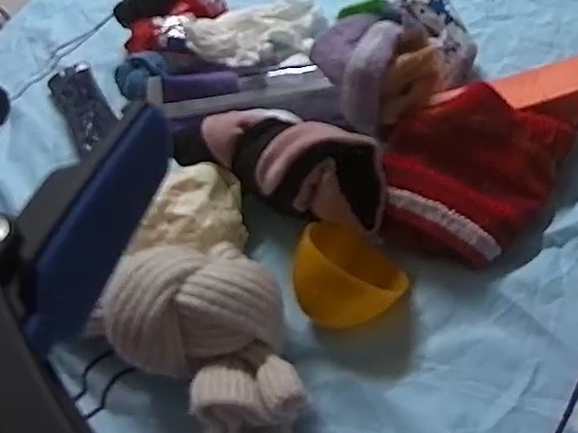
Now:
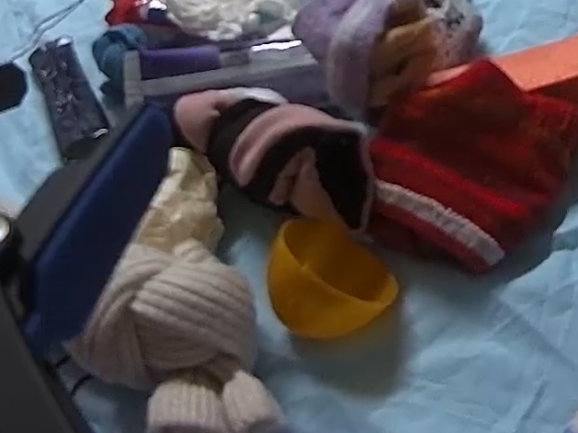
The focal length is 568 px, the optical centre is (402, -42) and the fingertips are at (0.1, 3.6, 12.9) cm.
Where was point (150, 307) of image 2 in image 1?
[194, 298]
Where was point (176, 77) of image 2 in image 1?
[198, 100]
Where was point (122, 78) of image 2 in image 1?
[145, 101]
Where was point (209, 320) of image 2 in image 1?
[245, 309]
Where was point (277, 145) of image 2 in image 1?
[300, 157]
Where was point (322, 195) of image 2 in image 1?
[340, 200]
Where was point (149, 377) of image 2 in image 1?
[188, 364]
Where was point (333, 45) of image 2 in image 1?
[348, 70]
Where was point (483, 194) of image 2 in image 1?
[482, 199]
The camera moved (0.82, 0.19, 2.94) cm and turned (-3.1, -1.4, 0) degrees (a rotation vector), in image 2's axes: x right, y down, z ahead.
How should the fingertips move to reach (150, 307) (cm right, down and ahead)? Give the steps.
Same point in image 1: (194, 298)
Lens distortion: too large to triangulate
Depth by eye ≈ 12.1 cm
Right of the camera ≈ -6.8 cm
Down from the camera ≈ 9.5 cm
Offset = (right, down, depth) - fingertips = (-6.8, 9.5, 12.1) - (0.1, 3.6, 12.9) = (-6.9, 5.9, -0.8) cm
Would the fingertips close on that exact spot? no
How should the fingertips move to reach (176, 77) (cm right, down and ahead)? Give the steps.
Same point in image 1: (198, 100)
Lens distortion: large, but it mostly cancels out here
Without the rotation = (198, 100) rotated by (3.1, 1.4, 0) degrees = (216, 67)
Disparity in x = 216 - 176 = 40 px
Pixels from centre = 216 - 402 = -186 px
Depth = (focal length * move right - pixels from centre * move ahead) / disparity = (568 * 0.82 - (-186) * 2.94) / 40 = (465.76 - (-546.84)) / 40 = 1012.6 / 40 = 25.3 cm
Right of the camera ≈ -10.8 cm
Down from the camera ≈ 5.7 cm
Offset = (right, down, depth) - fingertips = (-10.8, 5.7, 25.3) - (0.1, 3.6, 12.9) = (-10.9, 2.1, 12.4) cm
Would the fingertips close on that exact spot? no
